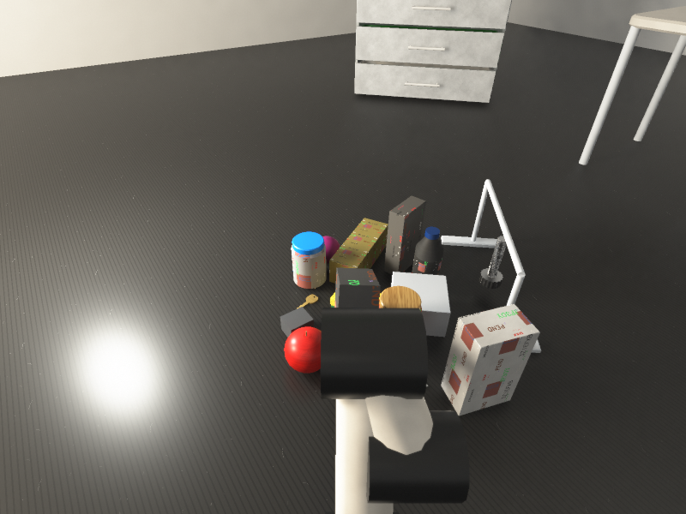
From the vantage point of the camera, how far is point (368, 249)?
0.973m

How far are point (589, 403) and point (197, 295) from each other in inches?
31.53

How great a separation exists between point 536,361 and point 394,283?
308 mm

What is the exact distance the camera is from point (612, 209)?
4.095 feet

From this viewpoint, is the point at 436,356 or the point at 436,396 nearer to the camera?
the point at 436,396

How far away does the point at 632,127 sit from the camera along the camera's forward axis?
5.821ft

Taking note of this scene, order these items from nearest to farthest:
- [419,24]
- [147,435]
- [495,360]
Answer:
1. [495,360]
2. [147,435]
3. [419,24]

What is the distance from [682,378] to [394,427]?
731mm

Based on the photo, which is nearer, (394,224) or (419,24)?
(394,224)

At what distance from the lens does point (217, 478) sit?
0.628 meters

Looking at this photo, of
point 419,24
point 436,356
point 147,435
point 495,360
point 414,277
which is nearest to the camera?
point 495,360

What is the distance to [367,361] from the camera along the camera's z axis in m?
0.328

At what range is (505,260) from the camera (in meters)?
1.049

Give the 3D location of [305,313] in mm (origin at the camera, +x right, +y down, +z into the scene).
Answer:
(-75, 115, 846)

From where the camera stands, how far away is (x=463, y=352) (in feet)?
2.152

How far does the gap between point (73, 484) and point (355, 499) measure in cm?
47.8

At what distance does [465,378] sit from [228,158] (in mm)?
1154

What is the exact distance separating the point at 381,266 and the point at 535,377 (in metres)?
0.412

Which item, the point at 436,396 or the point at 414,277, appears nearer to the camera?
the point at 436,396

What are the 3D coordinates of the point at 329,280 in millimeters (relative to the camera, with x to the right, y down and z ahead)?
(-31, 55, 977)

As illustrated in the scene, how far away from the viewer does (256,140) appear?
1626mm

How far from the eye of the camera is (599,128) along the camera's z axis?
140.4cm

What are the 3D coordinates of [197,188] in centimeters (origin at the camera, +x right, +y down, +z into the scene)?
(-45.7, -21.7, 132.4)
